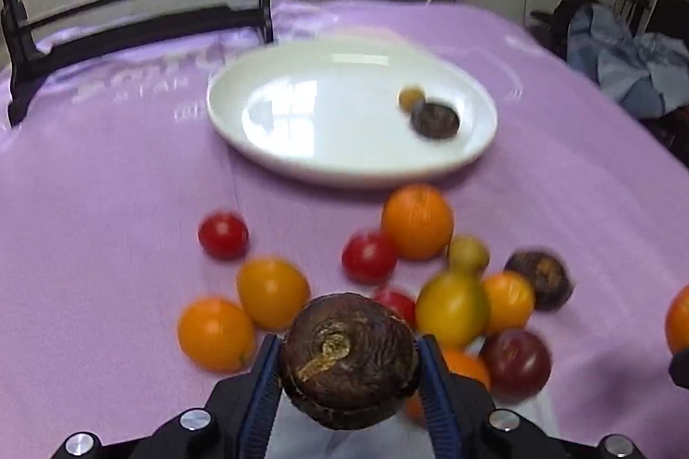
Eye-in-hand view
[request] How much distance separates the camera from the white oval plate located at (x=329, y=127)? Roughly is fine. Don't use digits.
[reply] thirty-three centimetres
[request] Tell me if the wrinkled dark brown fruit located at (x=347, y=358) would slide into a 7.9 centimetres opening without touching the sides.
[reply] yes
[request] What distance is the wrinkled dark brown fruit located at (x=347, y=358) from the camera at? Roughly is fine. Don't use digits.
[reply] eleven centimetres
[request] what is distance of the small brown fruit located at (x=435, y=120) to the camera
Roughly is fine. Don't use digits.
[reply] thirty-two centimetres
